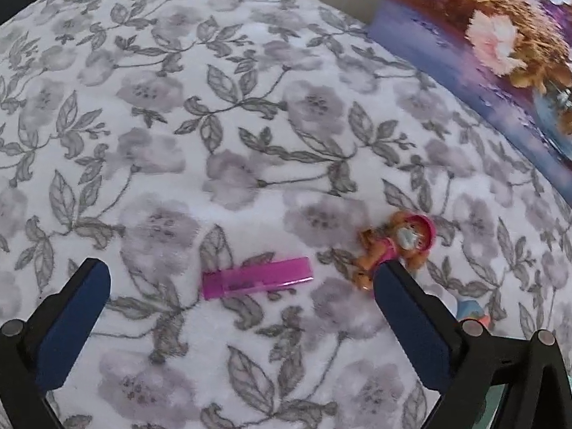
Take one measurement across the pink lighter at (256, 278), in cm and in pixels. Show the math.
True size: about 8.0 cm
Opposite edges: (202, 287), (311, 270)
Size in the image = sqrt((311 - 202)^2 + (287 - 270)^2) = 110 px
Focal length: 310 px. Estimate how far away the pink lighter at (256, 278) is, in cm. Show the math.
Distance from the camera = focal length * true size / size in the image = 310 * 8.0 / 110 = 22.5 cm
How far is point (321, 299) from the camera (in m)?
0.217
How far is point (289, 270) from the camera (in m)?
0.220
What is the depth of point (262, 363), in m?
0.194
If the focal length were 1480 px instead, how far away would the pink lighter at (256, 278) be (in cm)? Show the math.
Distance from the camera = focal length * true size / size in the image = 1480 * 8.0 / 110 = 107.6 cm
